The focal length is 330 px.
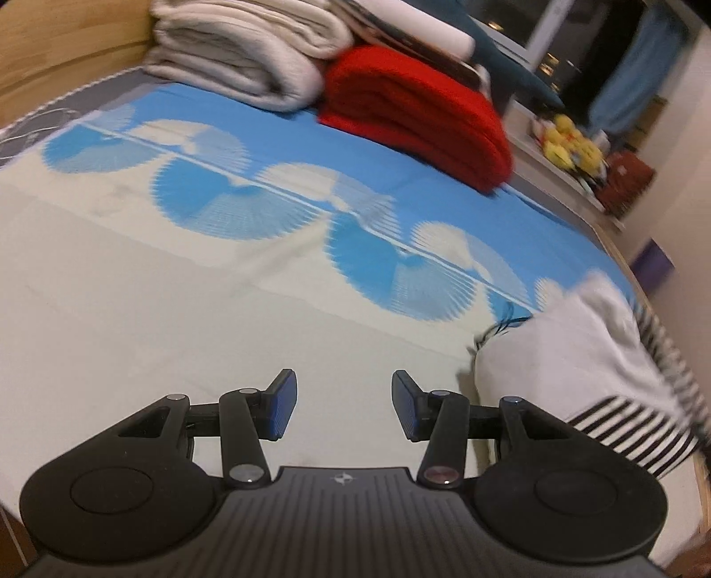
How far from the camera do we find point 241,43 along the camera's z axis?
24.37 inches

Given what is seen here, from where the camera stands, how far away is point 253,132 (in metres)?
0.635

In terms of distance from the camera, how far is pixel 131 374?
0.837 feet

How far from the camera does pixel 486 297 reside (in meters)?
0.541

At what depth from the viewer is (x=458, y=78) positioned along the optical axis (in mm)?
740

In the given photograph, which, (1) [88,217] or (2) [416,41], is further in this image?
(2) [416,41]

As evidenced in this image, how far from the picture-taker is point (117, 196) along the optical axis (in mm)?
383

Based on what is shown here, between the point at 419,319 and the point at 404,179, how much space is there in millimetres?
420

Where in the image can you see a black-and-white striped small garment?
[622,427]

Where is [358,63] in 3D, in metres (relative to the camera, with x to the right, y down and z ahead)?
(0.028, -0.577, 0.667)

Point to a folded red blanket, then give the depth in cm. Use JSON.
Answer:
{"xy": [417, 116], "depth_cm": 74.0}

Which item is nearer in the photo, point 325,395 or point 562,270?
point 325,395

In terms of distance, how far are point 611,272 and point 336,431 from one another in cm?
128.8

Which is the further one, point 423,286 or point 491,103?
point 491,103

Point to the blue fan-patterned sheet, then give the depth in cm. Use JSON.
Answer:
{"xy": [284, 205], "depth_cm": 50.0}

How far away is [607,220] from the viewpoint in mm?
1272

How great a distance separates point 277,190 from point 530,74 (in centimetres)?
86.8

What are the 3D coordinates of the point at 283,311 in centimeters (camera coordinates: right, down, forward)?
(-7.2, 1.6, 36.9)

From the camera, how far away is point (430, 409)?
97 millimetres

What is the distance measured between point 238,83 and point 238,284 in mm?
656
